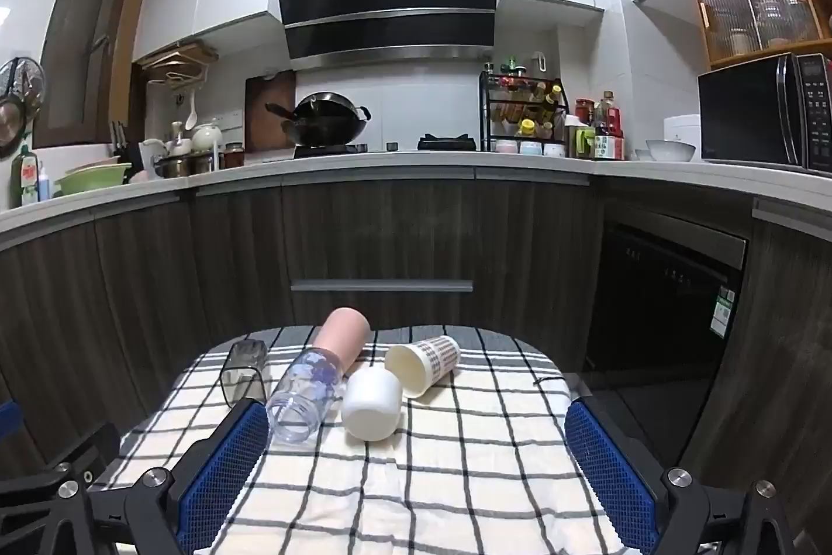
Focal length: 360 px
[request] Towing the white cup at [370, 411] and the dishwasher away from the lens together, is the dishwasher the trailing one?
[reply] No
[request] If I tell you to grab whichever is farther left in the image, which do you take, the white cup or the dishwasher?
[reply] The white cup
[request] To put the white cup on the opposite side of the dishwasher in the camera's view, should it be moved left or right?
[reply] Right
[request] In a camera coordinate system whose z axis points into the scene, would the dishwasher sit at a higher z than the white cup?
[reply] Yes
